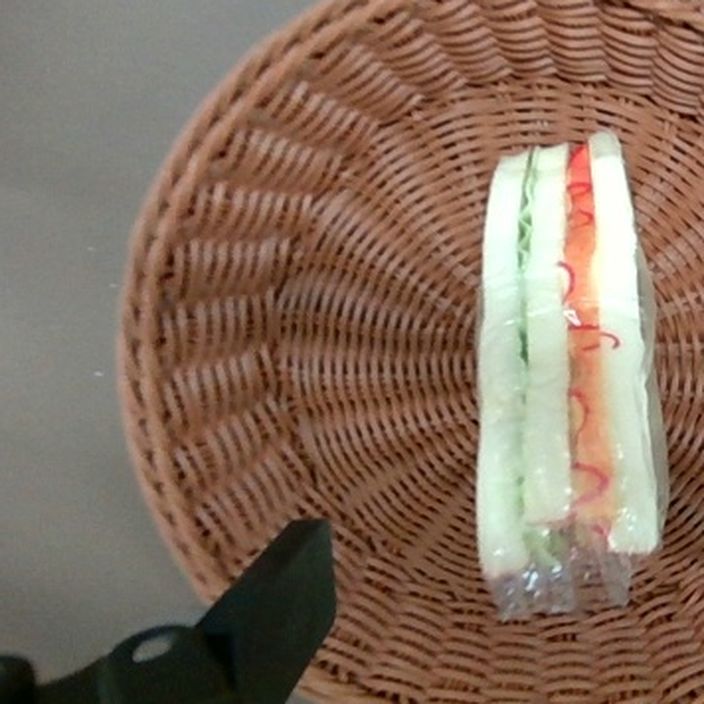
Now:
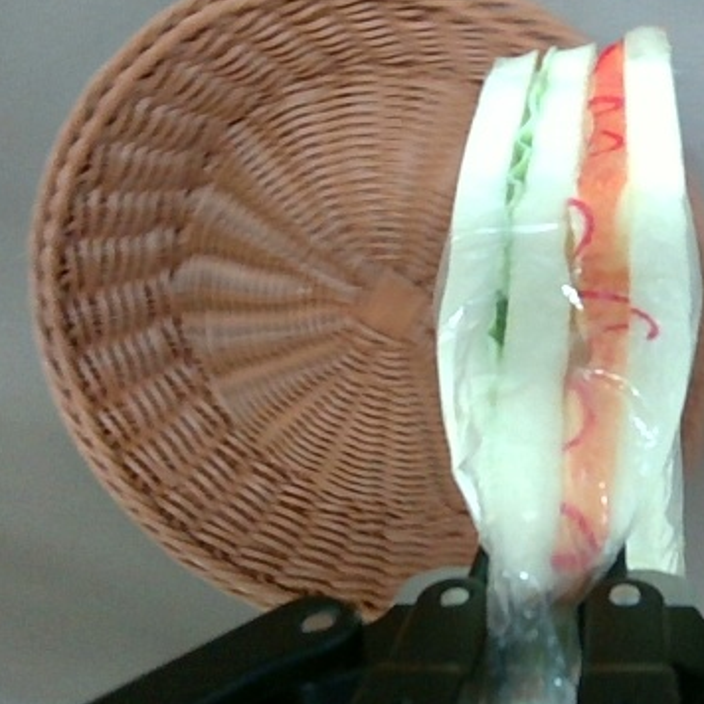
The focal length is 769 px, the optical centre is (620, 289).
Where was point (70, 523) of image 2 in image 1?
[88, 576]
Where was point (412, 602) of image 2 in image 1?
on the gripper
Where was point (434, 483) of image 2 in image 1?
hidden
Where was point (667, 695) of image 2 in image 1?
on the gripper
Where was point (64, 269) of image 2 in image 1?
[169, 272]
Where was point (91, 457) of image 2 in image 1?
[159, 507]
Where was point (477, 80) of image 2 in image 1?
[681, 112]
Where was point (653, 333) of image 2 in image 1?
moved
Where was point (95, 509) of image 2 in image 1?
[123, 562]
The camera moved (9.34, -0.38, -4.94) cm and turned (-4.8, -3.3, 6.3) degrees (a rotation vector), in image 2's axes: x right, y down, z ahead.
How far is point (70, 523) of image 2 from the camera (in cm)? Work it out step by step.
In image 1: (88, 576)
Lens distortion: small
Corrected for the turn = (88, 576) rotated by (4.8, 3.3, -6.3) degrees = (194, 546)
Shift in x = 194 - 70 = 124 px
Pixels from centre = 194 - 620 = -426 px
Depth = (focal length × move right - pixels from centre × move ahead) / shift = (769 × 9.34 - (-426) × (-4.94)) / 124 = (7182.46 - 2104.44) / 124 = 5078.02 / 124 = 41.0 cm
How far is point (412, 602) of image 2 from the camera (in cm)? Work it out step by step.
In image 1: it moves with the camera, so can't triangulate
Depth ≈ 12.0 cm
